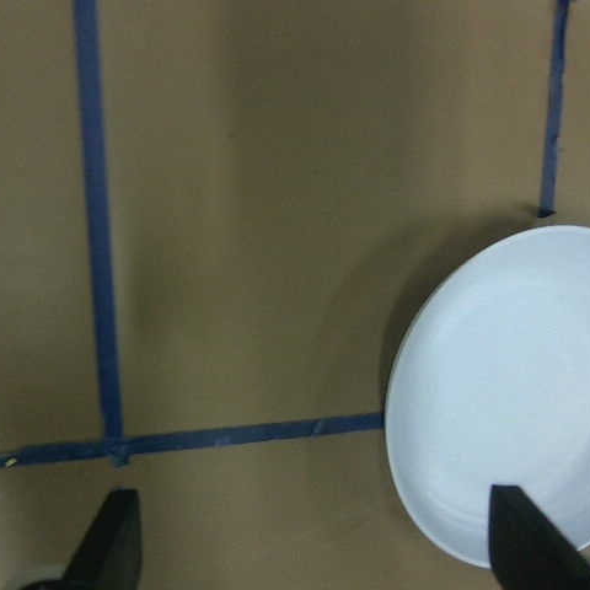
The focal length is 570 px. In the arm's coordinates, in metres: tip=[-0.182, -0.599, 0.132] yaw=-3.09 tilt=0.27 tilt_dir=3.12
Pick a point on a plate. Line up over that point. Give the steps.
Plate: at (532, 393)
Spot straight below the gripper: (219, 377)
Gap right in the image ≈ 0.192 m
Gap up in the image ≈ -0.029 m
Image right, in the arm's axes = (cos(yaw), sin(yaw)) = (cos(-3.09), sin(-3.09)) = (-0.999, -0.052)
Image up, in the arm's axes = (-sin(yaw), cos(yaw)) = (0.052, -0.999)
Move = gap right * image right + gap up * image up = 0.192 * (-0.999, -0.052) + (-0.029) * (0.052, -0.999) = (-0.193, 0.019) m
Goal = tip + move = (-0.182, -0.599) + (-0.193, 0.019) = (-0.375, -0.580) m
Length of the move = sqrt((-0.193)^2 + 0.019^2) = 0.194 m
Lined up to begin with (within 0.02 m)? 0.194 >= 0.02, so no
